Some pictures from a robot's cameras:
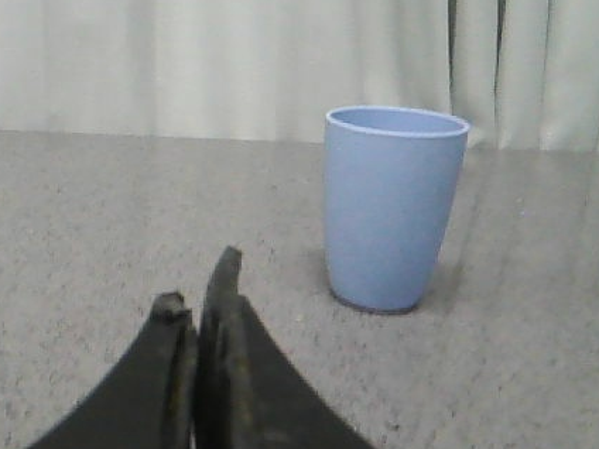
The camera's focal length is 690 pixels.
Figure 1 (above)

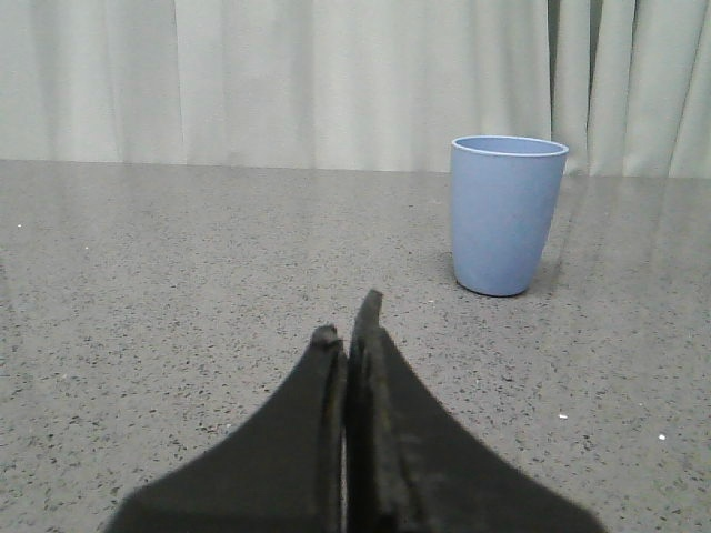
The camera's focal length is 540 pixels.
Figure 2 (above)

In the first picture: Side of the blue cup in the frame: right.
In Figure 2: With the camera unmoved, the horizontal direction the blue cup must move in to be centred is left.
